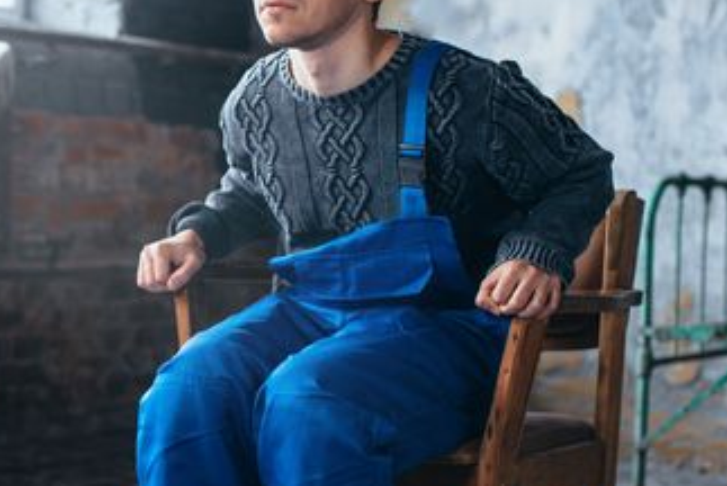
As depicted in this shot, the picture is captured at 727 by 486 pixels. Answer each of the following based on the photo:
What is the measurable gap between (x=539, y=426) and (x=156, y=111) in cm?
334

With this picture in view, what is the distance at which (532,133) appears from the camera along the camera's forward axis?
8.03 feet

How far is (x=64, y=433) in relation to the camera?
5303 mm

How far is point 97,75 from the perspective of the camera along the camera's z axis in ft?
17.9

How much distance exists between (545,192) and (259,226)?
1.59 ft

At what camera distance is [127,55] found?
18.1 feet

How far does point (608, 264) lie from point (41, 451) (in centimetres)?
274

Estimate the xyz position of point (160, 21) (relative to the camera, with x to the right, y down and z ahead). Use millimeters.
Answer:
(-701, -771, 5749)

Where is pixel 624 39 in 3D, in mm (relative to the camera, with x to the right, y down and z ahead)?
(802, -632, 5322)

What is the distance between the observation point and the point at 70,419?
5348 millimetres

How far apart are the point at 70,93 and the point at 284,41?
9.87 feet

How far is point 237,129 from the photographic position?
2.60 m

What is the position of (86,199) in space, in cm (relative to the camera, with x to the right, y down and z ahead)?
(-90, -14, 538)

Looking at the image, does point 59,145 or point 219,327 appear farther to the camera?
point 59,145

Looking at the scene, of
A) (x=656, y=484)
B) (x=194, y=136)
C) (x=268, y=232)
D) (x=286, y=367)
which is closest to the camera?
(x=286, y=367)

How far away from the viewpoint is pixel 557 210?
241cm

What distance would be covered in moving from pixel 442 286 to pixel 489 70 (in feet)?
1.06

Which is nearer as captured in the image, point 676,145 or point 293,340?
point 293,340

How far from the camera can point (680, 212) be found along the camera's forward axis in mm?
4772

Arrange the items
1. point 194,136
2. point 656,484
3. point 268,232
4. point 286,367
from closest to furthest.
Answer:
point 286,367
point 268,232
point 656,484
point 194,136

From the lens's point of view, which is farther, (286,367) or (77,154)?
(77,154)

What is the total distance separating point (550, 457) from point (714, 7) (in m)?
2.96

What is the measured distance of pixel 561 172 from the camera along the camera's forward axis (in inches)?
96.8
